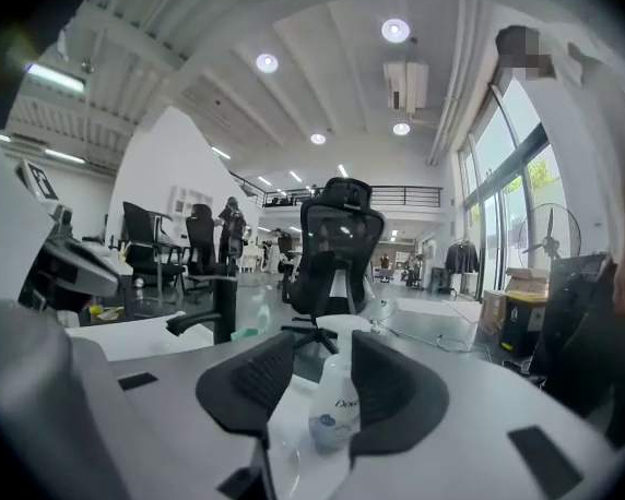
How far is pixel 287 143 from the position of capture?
691.0 cm

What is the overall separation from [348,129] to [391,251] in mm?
5396

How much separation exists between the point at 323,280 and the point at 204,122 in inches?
328.80

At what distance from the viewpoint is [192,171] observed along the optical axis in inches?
139.34

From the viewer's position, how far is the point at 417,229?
6.07 metres

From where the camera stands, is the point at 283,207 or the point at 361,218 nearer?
the point at 361,218

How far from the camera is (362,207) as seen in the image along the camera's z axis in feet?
3.05

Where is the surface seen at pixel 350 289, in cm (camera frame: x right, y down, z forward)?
(22.6, 24.1, 96.7)

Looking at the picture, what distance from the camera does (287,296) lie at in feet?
3.86

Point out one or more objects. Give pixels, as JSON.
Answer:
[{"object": "clear pump bottle", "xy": [337, 404]}]

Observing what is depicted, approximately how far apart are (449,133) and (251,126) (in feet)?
25.26

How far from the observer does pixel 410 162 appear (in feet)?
18.20

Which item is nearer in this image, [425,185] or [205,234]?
[205,234]

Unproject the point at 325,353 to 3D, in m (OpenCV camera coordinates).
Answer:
(0.093, 0.824, 1.191)

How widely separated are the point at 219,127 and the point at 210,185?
4.35 meters

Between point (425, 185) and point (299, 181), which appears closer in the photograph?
point (425, 185)

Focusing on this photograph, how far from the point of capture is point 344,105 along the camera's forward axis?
15.292 ft

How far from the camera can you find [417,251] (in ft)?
19.96
